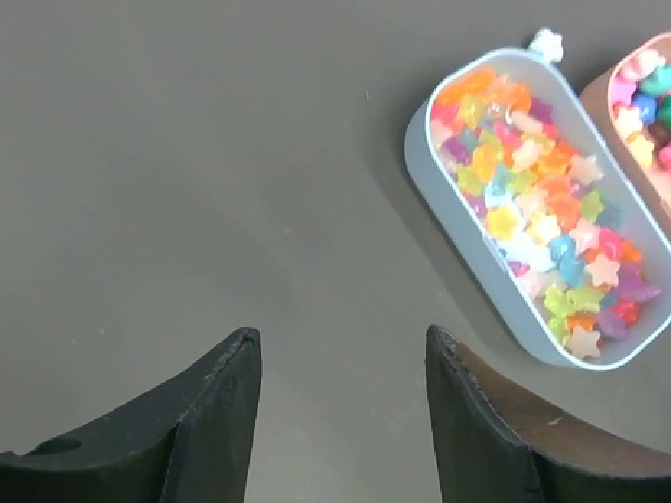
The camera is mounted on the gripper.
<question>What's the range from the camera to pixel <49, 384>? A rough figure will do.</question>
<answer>Roughly 0.28 metres.</answer>
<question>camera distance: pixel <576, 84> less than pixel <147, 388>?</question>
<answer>No.</answer>
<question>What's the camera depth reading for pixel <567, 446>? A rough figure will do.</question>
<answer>Roughly 0.07 metres.</answer>
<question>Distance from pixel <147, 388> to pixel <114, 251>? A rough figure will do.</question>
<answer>Roughly 0.07 metres.</answer>
